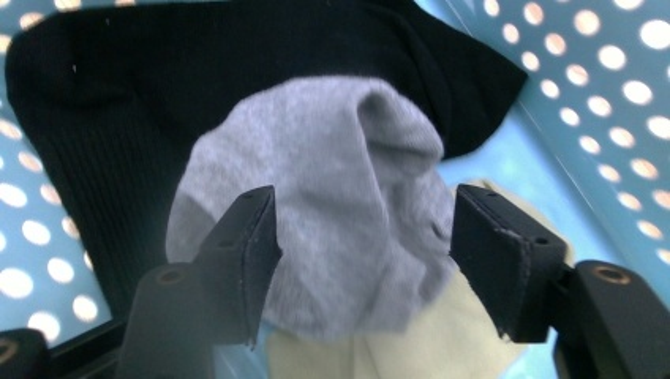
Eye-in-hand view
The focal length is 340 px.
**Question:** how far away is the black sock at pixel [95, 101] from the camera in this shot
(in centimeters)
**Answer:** About 14.2 centimeters from the camera.

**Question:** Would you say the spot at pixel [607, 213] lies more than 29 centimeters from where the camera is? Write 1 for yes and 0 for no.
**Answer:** 0

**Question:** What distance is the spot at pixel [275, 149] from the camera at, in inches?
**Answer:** Maybe 3.8 inches.

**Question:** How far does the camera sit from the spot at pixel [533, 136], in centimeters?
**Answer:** That's 16.9 centimeters.

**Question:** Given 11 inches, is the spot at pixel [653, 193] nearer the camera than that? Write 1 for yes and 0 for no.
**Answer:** 1

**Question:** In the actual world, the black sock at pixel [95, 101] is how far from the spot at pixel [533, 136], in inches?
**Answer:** approx 7.9 inches

